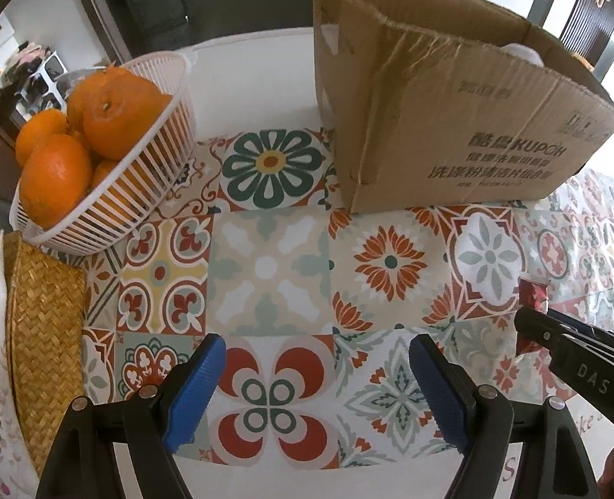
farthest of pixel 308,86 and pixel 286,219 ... pixel 308,86
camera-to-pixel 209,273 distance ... 20 centimeters
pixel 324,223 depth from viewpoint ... 21 centimeters
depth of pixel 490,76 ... 8 centimeters
